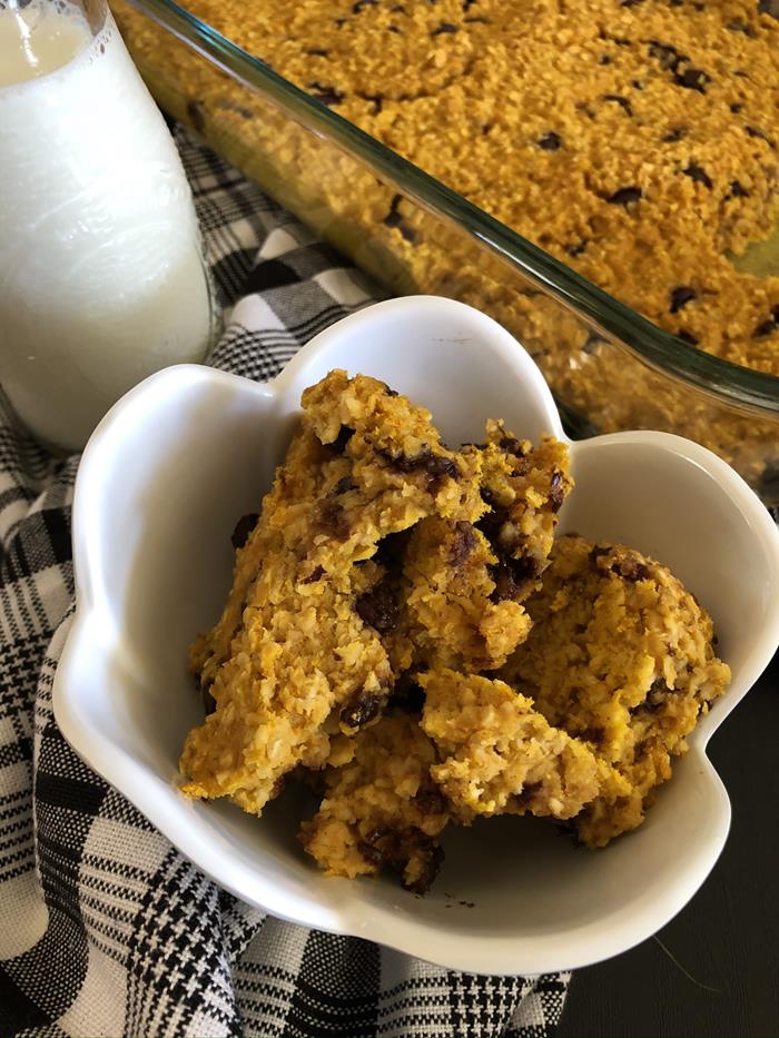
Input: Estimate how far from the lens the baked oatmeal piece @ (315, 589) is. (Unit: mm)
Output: About 257mm.
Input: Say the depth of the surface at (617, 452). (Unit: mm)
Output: Somewhere near 298mm.
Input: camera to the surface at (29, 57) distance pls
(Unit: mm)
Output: Maybe 309mm.
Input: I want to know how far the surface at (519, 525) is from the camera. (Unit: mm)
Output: Maybe 266mm.
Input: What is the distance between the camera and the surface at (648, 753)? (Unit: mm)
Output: Estimated at 263mm.
